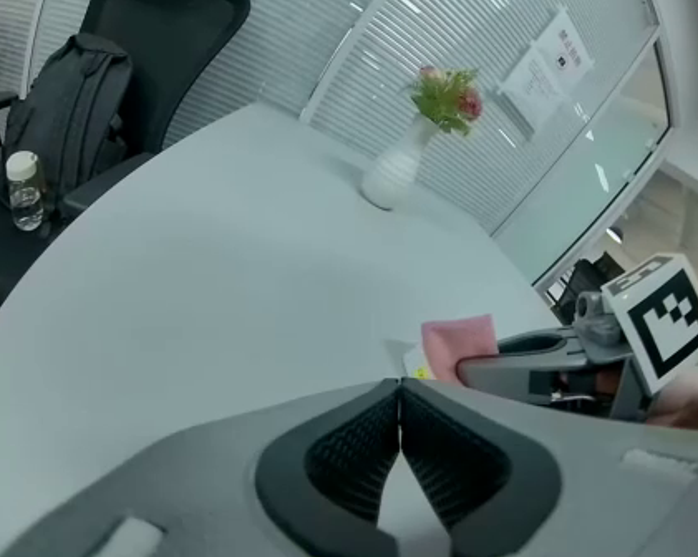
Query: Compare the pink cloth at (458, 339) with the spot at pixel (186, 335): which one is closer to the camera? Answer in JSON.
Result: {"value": "spot at pixel (186, 335)"}
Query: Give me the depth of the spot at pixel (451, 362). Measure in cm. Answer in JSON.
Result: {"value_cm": 20.0}
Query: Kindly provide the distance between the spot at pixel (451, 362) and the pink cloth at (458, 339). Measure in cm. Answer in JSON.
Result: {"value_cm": 2.2}
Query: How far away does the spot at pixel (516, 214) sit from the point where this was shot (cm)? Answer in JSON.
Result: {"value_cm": 114.6}
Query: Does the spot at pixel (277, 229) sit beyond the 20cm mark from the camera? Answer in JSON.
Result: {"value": true}
